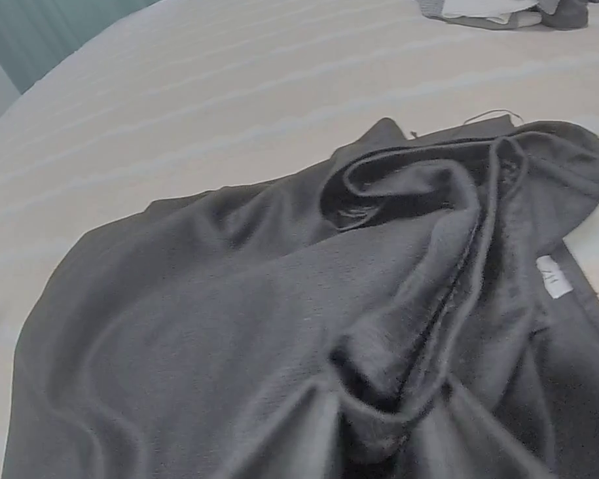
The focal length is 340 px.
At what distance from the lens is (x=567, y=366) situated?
108 millimetres

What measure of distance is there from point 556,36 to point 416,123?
7.22 inches

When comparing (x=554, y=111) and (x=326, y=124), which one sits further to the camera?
(x=326, y=124)

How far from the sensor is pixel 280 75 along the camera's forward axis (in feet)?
1.00

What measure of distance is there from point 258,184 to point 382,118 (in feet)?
0.31

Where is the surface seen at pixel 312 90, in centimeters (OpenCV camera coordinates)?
(0.8, -12.4, 26.9)

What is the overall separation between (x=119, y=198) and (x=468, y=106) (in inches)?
10.86

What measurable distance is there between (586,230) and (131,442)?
0.827 feet

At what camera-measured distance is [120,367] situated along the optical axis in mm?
182

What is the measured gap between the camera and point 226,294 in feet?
0.58

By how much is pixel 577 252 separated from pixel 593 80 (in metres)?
0.15

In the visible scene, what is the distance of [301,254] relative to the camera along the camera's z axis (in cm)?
17.0

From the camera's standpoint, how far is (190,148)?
10.90 inches

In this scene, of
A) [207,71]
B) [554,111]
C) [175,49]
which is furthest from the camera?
[175,49]

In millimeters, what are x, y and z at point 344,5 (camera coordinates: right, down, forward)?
(50, -313, 390)

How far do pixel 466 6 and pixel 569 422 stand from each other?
334mm

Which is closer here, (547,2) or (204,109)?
(547,2)

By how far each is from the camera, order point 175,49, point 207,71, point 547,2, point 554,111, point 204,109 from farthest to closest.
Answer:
1. point 175,49
2. point 207,71
3. point 204,109
4. point 547,2
5. point 554,111

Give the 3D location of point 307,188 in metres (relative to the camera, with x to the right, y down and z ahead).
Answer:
(0.004, -0.029, 0.196)

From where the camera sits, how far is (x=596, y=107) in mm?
155

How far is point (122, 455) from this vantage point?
0.15 m

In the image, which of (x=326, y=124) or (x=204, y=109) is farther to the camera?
(x=204, y=109)

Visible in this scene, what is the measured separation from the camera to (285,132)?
24.2cm
